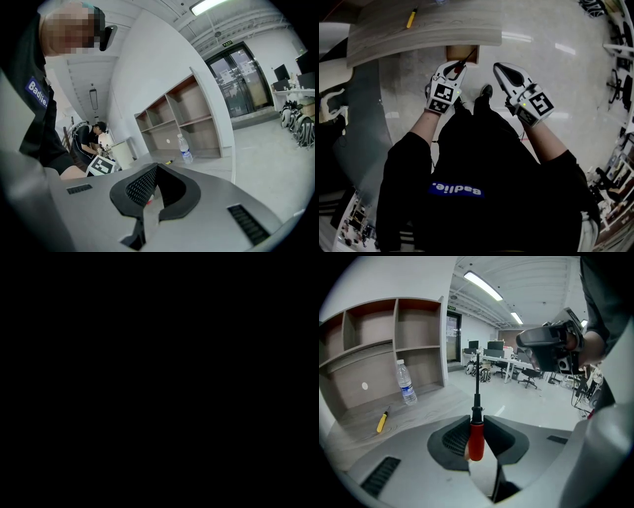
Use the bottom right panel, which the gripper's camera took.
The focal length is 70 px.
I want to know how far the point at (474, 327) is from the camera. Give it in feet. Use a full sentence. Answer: From where the picture was taken, the point at (474, 327) is about 11ft away.
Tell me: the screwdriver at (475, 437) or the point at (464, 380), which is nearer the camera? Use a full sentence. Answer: From the camera's viewpoint, the closer of the screwdriver at (475, 437) and the point at (464, 380) is the screwdriver at (475, 437).
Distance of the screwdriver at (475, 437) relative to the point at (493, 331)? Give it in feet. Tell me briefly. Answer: Straight-line distance, the point at (493, 331) to the screwdriver at (475, 437): 18ft.
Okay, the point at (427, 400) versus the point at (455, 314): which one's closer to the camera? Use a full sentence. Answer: Of the point at (427, 400) and the point at (455, 314), the camera is closer to the point at (427, 400).
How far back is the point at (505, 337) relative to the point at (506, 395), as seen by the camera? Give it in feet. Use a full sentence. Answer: Behind the point at (506, 395), at a greater camera distance, sits the point at (505, 337), by 9ft.
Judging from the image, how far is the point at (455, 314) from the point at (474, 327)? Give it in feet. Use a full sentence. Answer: A straight line from the point at (455, 314) to the point at (474, 327) would be 4ft long.
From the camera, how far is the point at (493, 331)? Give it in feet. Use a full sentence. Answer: The depth of the point at (493, 331) is 14ft.
